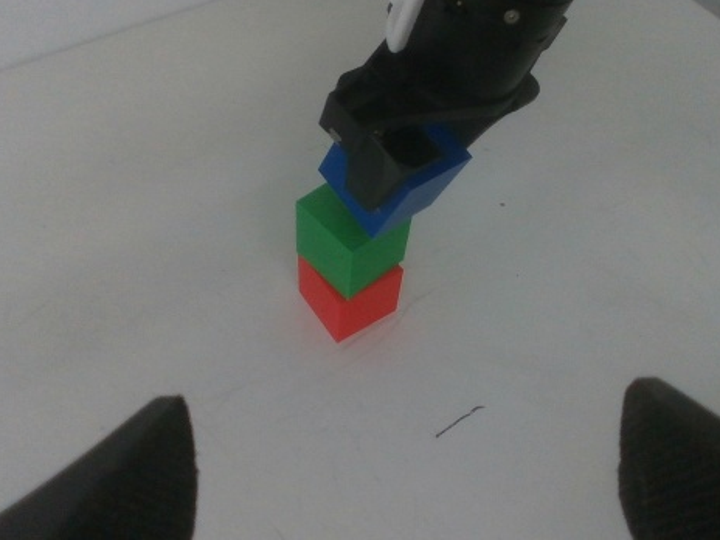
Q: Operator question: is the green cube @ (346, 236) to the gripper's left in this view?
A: Yes.
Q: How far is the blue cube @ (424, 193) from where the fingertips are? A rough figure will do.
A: 26 cm.
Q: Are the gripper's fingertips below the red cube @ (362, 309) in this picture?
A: Yes.
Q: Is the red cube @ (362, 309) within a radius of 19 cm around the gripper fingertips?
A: No.
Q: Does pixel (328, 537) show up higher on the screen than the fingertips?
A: No.
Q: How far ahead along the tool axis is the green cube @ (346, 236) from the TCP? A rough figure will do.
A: 28 cm.
